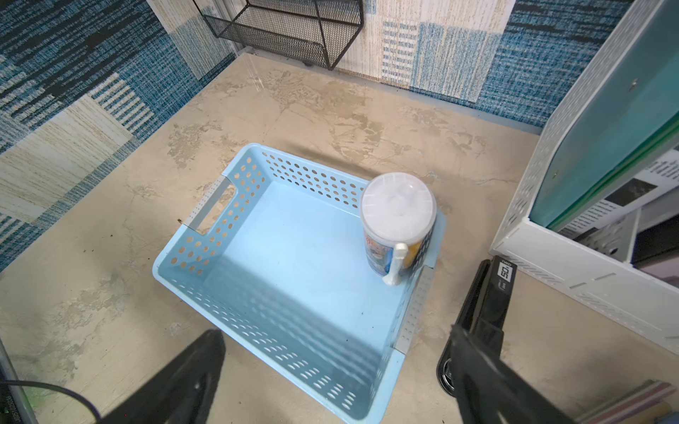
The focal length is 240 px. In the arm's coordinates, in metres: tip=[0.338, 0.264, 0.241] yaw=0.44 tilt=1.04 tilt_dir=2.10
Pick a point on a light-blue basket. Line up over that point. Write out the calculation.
Light-blue basket: pixel (277, 276)
Going straight down, the gripper lands at: (362, 364)
Offset right in the image ≈ -0.120 m
Offset up in the image ≈ 0.103 m
Image right, in the arm's axes = (cos(yaw), sin(yaw)) = (cos(0.44), sin(0.44)) = (0.905, 0.426)
Image up, in the arm's axes = (-sin(yaw), cos(yaw)) = (-0.426, 0.905)
Move = offset right · image right + offset up · image up = -0.120 · (0.905, 0.426) + 0.103 · (-0.426, 0.905) = (-0.152, 0.042) m
Target = tip + move = (0.338, 0.264) + (-0.152, 0.042) = (0.186, 0.306) m
Length of the move = √((-0.152)² + 0.042²) = 0.158 m
Lined up to begin with (within 0.02 m)? 0.158 ≥ 0.02, so no
